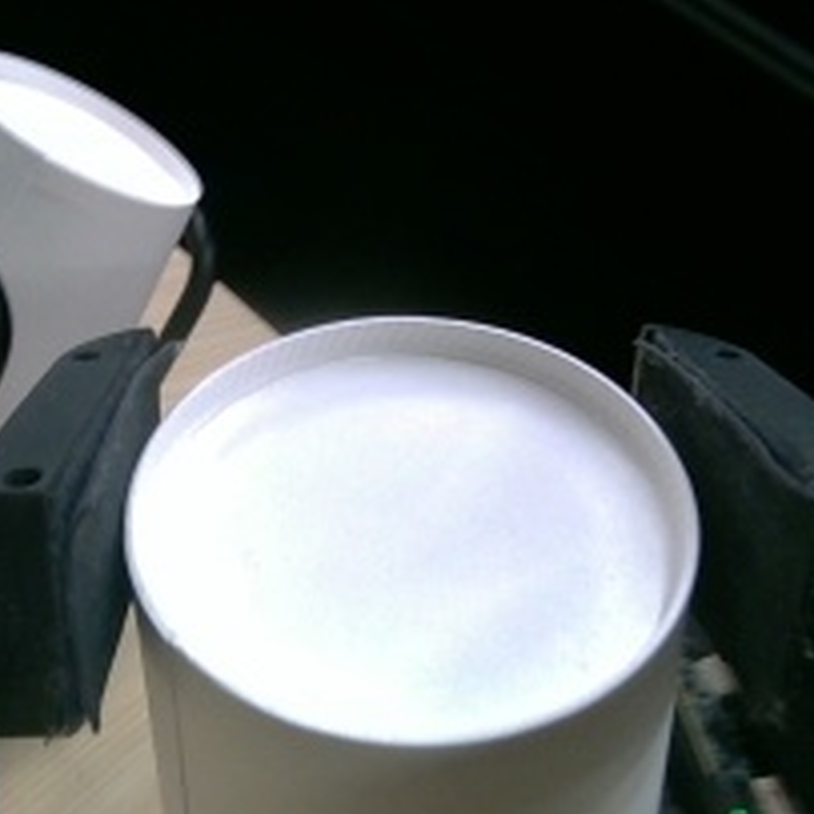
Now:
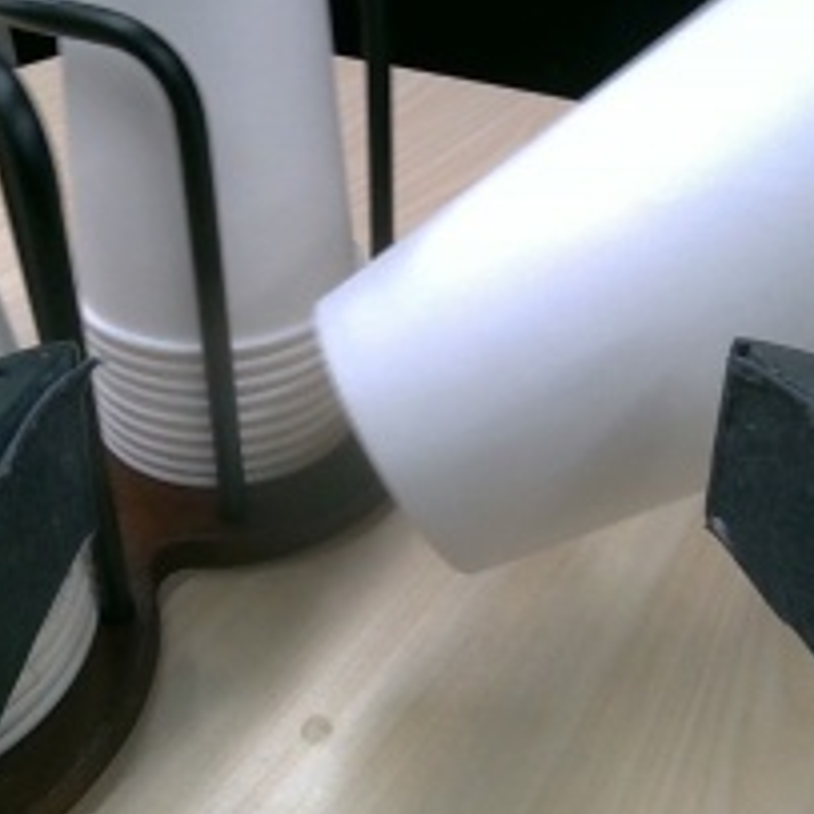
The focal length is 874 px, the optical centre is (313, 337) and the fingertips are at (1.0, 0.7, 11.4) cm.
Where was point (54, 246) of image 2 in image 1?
out of view
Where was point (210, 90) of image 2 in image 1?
[20, 336]
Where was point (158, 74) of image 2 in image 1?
out of view
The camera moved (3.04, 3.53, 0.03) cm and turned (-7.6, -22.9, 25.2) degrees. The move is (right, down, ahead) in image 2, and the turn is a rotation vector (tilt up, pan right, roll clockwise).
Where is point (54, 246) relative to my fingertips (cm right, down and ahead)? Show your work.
Match in image 1: out of view, so can't triangulate
Depth by eye ≈ 13.7 cm
Right of the camera = (x - centre x) · depth / focal length = (54 - 313) · 13.7 / 874 = -4.1 cm
Down from the camera = (y - centre y) · depth / focal length = (246 - 337) · 13.7 / 874 = -1.4 cm
Offset = (right, down, depth) - fingertips = (-4.1, -1.4, 13.7) - (1.0, 0.7, 11.4) = (-5.1, -2.1, 2.3) cm
Would the fingertips close on that exact spot? no
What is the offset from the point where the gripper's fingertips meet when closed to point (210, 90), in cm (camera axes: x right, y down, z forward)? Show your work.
Match in image 1: (20, 336)
Lens distortion: small
Corrected for the turn = (20, 336) rotated by (7.6, 22.9, -25.2) degrees = (370, 270)
Disparity in y = 270 - 90 = 180 px
Pixels from centre = 270 - 337 = -67 px
Depth = (focal length · move down - pixels from centre · move ahead) / disparity = (874 · 3.53 - (-67) · 0.03) / 180 = (3085.22 - (-2.01)) / 180 = 3087.23 / 180 = 17.2 cm
Right of the camera = (x - centre x) · depth / focal length = (210 - 313) · 17.2 / 874 = -2.0 cm
Down from the camera = (y - centre y) · depth / focal length = (90 - 337) · 17.2 / 874 = -4.9 cm
Offset = (right, down, depth) - fingertips = (-2.0, -4.9, 17.2) - (1.0, 0.7, 11.4) = (-3.0, -5.6, 5.8) cm
Would the fingertips close on that exact spot? no
